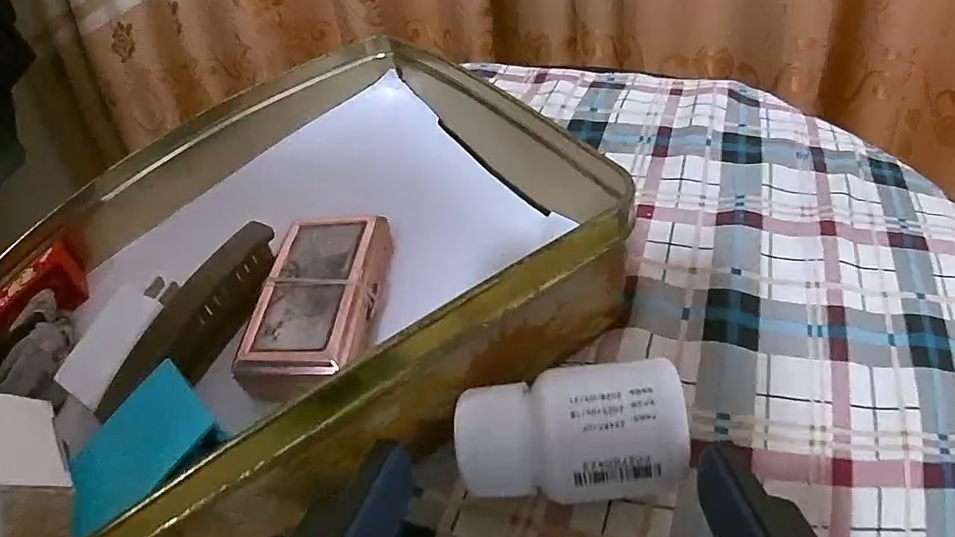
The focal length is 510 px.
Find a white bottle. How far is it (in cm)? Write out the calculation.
Pixel: (599, 429)
Edges: (455, 445), (687, 423)
Size in pixels = sqrt((687 - 455)^2 + (445 - 423)^2) = 233 px
Actual size ≈ 5.6 cm
Depth = focal length * actual size / size in pixels = 510 * 5.6 / 233 = 12.3 cm
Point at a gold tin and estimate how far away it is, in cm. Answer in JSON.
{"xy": [553, 300], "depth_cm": 14.1}
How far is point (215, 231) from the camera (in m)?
0.21
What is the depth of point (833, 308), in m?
0.17
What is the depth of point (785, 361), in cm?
16.1
